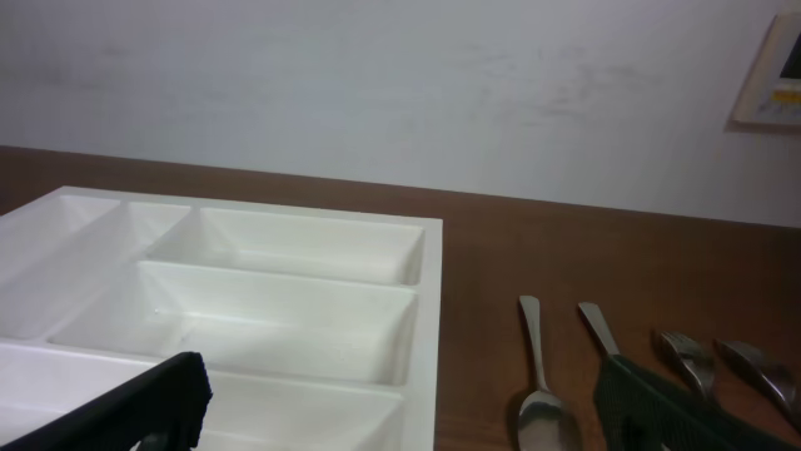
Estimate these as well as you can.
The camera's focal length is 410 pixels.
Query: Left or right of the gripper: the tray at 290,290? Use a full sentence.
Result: With the gripper as reference, the tray at 290,290 sits to the left.
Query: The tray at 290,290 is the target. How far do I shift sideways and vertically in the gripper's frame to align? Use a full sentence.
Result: In the end effector's frame, pointing the fingers straight at the tray at 290,290 calls for a shift of 8.9 cm to the left and 11.9 cm down.
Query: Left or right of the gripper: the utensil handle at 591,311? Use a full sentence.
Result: With the gripper as reference, the utensil handle at 591,311 sits to the right.
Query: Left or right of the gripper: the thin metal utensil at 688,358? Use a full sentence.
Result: With the gripper as reference, the thin metal utensil at 688,358 sits to the right.
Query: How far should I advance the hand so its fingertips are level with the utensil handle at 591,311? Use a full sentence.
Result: Depth-wise, along the approach, the utensil handle at 591,311 lies in front of the fingers by 24.6 cm.
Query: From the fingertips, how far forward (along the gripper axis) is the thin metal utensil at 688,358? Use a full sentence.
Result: The forward distance from the fingertips along the gripper's axis to the thin metal utensil at 688,358 is 18.0 cm.
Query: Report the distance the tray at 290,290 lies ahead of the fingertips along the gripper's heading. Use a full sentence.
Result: Measured along the approach axis, the fingertips are short of the tray at 290,290 by 21.1 cm.
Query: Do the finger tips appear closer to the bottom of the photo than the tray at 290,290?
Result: Yes.
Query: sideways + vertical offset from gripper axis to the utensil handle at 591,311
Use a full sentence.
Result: To center the utensil handle at 591,311 on the tool axis, the gripper moves 18.4 cm to the right and 16.5 cm down.
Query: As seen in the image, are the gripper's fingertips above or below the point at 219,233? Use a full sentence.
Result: The gripper's fingertips appear below the point at 219,233 in the image.
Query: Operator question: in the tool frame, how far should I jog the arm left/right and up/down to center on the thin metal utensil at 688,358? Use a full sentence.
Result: In the tool frame, pointing the fingers straight at the thin metal utensil at 688,358 calls for a shift of 23.5 cm to the right and 16.3 cm down.
